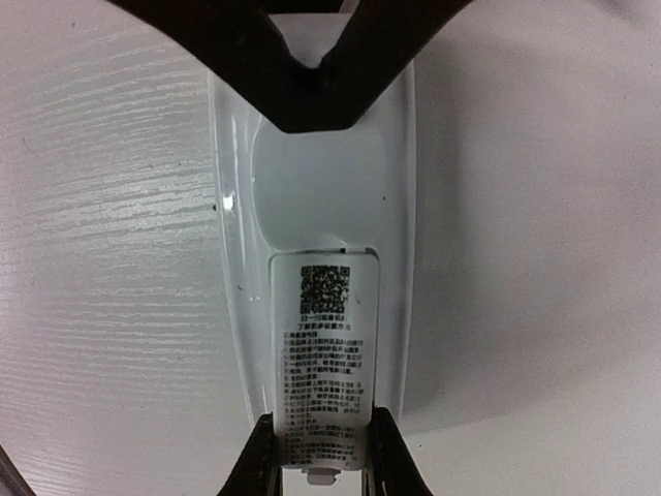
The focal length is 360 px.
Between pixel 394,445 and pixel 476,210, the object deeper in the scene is pixel 476,210.
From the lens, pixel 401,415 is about 12.3 cm away.
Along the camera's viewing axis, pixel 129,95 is 8.3 cm out.
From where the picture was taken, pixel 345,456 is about 7.4 cm away.
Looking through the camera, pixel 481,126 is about 9.6 cm away.
